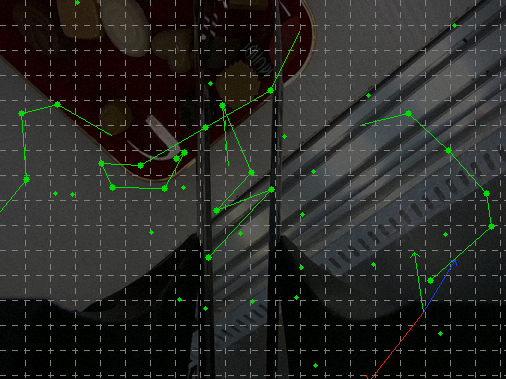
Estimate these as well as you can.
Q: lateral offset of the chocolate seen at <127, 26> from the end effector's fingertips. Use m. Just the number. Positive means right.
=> -0.069
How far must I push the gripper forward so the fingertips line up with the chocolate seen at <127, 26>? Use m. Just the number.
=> 0.136
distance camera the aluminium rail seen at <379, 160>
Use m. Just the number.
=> 0.268
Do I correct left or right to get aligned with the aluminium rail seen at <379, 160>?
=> right
